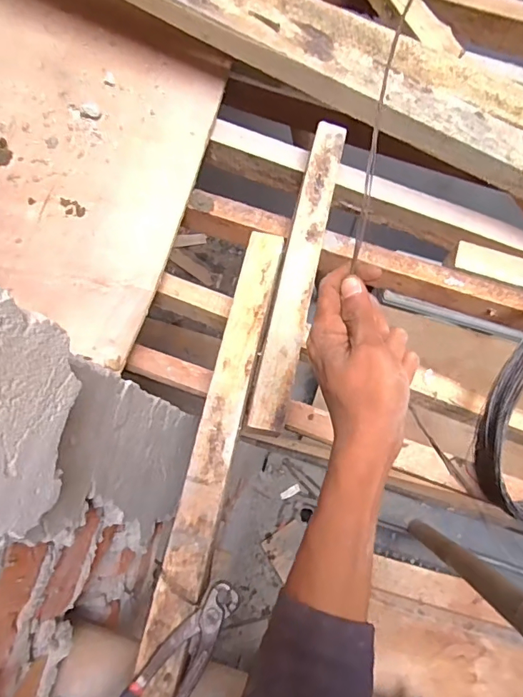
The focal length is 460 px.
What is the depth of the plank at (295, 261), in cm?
49.7
